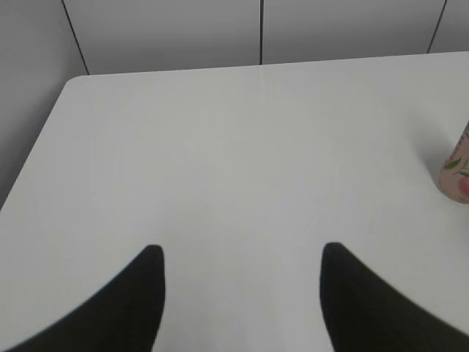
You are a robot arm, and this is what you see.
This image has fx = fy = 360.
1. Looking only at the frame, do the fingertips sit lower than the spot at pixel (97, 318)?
No.
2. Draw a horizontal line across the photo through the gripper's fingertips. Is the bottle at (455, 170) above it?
Yes.
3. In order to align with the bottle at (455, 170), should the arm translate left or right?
right
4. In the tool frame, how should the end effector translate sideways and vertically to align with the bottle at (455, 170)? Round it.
Move the gripper 27 cm right and 10 cm down.
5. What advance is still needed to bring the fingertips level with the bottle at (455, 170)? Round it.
The bottle at (455, 170): 33 cm.
